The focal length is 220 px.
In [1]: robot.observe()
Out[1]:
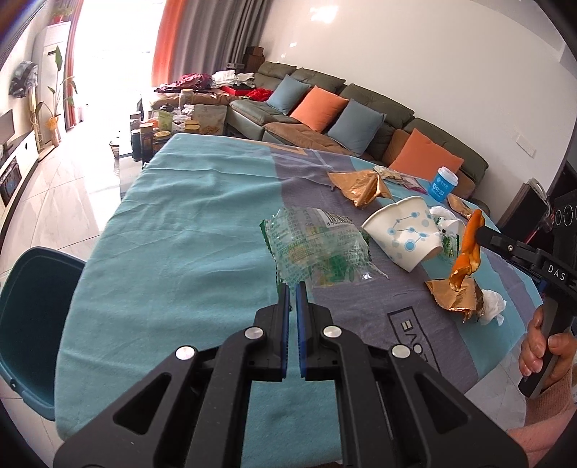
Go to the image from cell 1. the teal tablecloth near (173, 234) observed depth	176 mm
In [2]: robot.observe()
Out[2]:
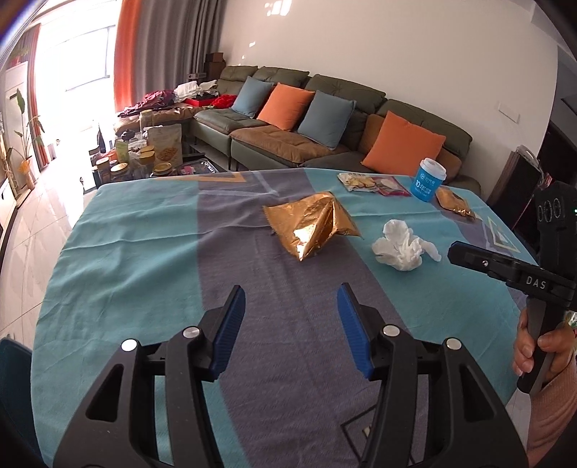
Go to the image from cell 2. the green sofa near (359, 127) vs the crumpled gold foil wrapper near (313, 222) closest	The crumpled gold foil wrapper
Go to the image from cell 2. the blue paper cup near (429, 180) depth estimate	362 mm
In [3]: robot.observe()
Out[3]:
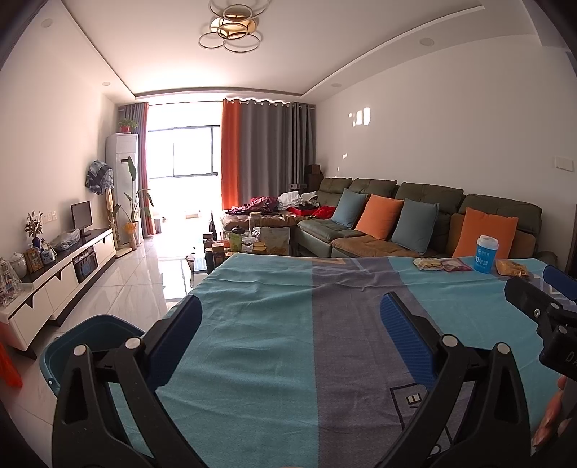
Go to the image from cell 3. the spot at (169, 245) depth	2771 mm
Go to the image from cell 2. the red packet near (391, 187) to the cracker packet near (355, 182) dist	82 mm
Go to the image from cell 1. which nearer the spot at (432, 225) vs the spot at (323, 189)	The spot at (432, 225)
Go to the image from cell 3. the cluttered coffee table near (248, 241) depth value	1226 mm
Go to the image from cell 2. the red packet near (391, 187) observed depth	377 mm
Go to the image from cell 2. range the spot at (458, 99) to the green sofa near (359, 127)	816 mm
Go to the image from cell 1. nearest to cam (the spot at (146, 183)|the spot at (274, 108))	The spot at (146, 183)
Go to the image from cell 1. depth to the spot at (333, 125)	1690 mm
